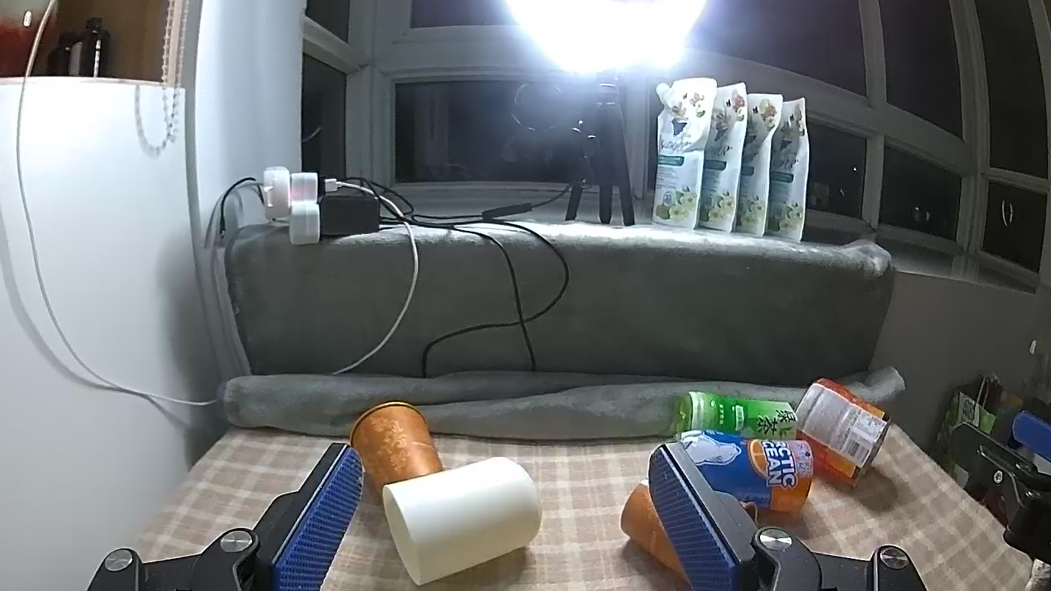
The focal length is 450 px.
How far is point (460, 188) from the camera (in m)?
1.182
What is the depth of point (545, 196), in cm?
119.0
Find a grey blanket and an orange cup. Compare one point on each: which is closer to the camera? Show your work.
Grey blanket: pixel (500, 405), depth ≈ 44.7 cm
Orange cup: pixel (390, 438), depth ≈ 34.6 cm
Comparison: 34.6 < 44.7
Closer: orange cup
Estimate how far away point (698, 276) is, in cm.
44.3
